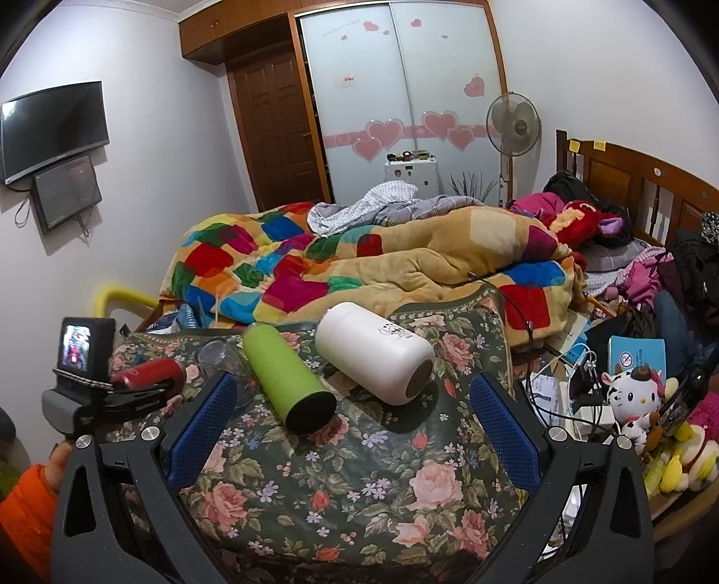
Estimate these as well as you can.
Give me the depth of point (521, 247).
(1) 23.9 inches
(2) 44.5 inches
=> (1)
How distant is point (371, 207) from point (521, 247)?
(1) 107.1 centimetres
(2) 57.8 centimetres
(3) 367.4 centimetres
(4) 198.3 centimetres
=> (2)
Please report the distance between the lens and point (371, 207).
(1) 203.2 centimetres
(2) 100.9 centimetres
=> (2)
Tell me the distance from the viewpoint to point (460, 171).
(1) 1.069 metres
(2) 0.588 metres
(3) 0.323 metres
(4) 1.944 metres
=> (4)
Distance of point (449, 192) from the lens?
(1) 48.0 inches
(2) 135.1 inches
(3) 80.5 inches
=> (3)
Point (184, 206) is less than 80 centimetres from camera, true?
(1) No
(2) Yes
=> (1)
